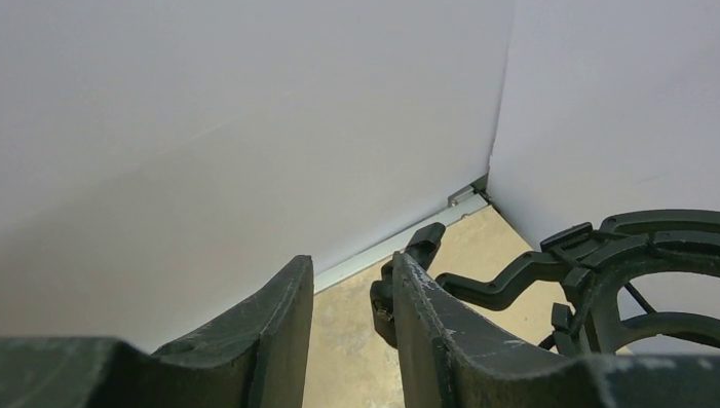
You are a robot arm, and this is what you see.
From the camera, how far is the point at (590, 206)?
16.9 in

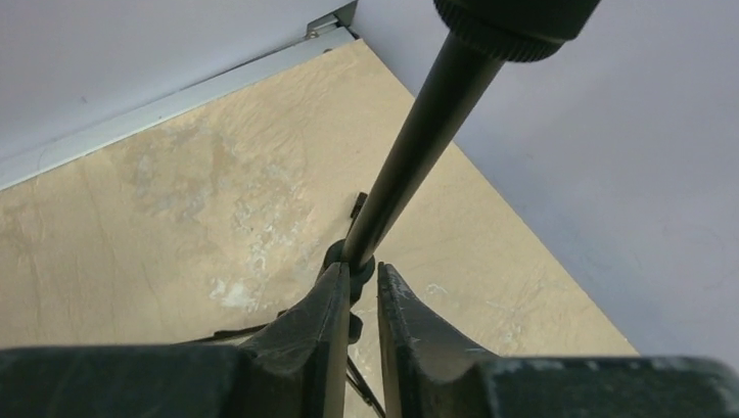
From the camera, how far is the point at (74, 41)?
11.0 in

